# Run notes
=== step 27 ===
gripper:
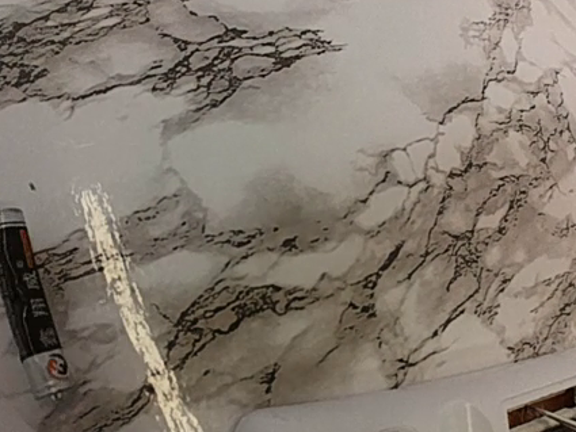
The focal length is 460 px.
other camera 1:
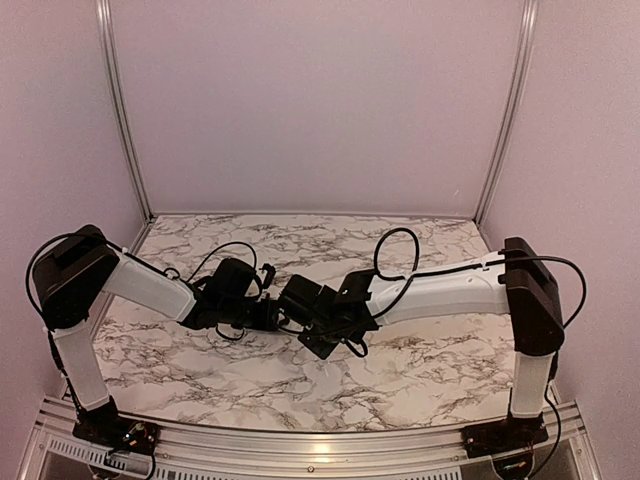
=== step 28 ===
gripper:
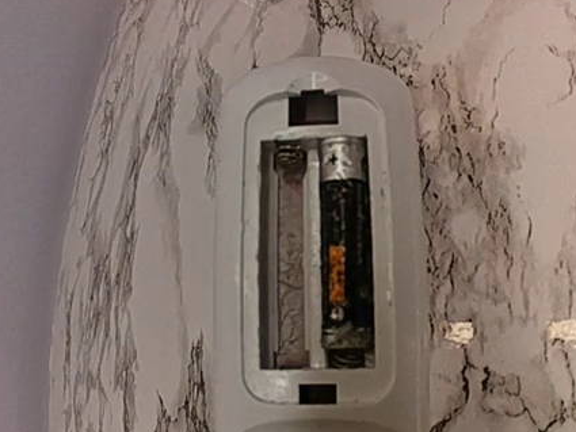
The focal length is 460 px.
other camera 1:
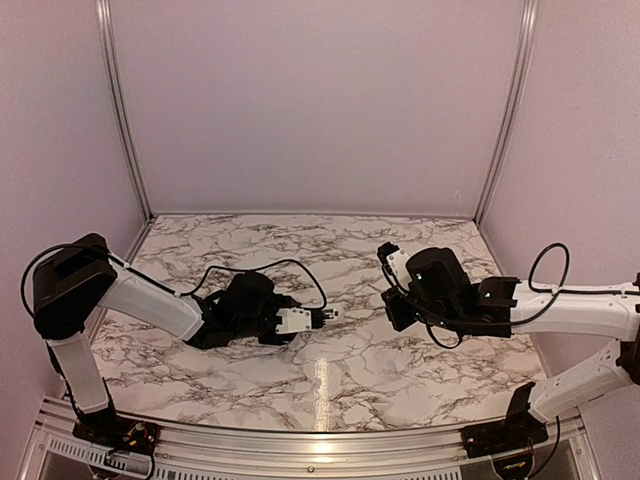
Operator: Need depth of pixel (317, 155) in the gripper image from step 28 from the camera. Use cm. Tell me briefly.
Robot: 9.3 centimeters, roughly.
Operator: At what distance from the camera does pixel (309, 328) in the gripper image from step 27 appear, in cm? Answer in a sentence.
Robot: The camera is 11.7 centimeters from pixel (309, 328) in the gripper image from step 27.
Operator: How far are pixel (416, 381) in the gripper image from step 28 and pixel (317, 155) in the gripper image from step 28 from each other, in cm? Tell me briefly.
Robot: ~4.9 centimeters
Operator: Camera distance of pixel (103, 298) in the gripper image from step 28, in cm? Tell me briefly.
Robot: 34.0 centimeters or so.
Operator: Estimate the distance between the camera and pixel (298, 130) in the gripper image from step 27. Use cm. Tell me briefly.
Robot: About 13.7 centimeters.
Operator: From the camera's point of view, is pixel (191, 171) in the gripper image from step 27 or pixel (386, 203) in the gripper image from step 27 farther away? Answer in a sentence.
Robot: Pixel (386, 203) in the gripper image from step 27 is the more distant one.
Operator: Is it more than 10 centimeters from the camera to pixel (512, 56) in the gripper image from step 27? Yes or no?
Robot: Yes
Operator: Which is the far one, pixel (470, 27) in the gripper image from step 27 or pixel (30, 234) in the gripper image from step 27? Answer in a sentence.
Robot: Pixel (470, 27) in the gripper image from step 27 sits farther back.
